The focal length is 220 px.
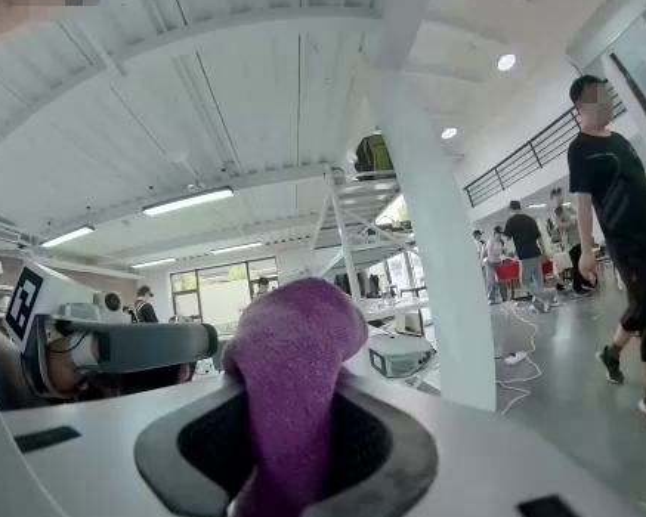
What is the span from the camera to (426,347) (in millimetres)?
1324

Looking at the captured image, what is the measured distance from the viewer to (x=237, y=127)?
6.143ft

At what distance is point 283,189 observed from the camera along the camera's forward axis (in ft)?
11.123

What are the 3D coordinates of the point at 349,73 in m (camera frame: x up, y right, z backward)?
(1.536, 0.256, -1.555)

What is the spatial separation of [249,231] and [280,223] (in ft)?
2.192

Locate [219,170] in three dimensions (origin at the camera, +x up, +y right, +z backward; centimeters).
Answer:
(109.2, -124.7, -245.0)

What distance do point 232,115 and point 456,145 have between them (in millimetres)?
7598

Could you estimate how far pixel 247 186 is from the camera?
2.675 metres

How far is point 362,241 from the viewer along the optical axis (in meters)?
1.435

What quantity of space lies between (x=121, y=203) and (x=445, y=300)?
3.818 metres

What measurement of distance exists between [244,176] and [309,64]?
1.643m

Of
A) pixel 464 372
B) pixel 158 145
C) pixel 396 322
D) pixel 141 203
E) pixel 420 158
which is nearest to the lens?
pixel 464 372

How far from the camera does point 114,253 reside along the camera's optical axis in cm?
387.7

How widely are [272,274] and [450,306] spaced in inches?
187.83

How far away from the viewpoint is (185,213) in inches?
128.67

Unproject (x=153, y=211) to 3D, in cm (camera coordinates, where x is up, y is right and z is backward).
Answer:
(58.9, -206.6, -225.0)

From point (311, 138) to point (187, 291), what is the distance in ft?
15.823

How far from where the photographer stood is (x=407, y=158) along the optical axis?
123.9 centimetres

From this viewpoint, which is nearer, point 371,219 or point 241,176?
point 371,219

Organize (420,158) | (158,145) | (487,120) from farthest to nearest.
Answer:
1. (487,120)
2. (158,145)
3. (420,158)

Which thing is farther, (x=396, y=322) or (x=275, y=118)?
(x=396, y=322)

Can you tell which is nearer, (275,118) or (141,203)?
(275,118)

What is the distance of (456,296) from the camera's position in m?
1.084
